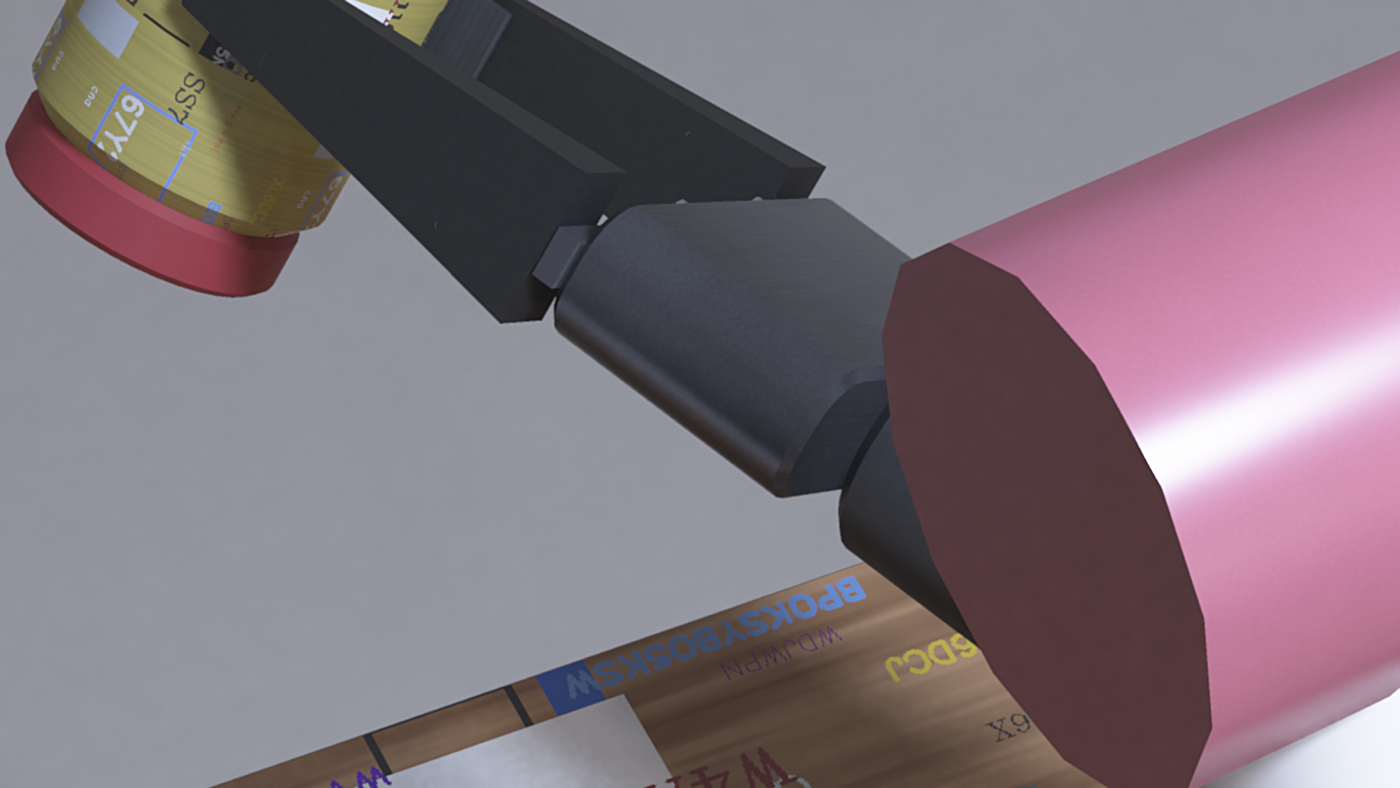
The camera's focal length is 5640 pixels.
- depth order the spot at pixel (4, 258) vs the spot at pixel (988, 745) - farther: The spot at pixel (4, 258).
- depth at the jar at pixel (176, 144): 1.15 m.
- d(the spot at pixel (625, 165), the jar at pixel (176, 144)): 0.10 m.
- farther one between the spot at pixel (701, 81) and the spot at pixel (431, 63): The spot at pixel (701, 81).
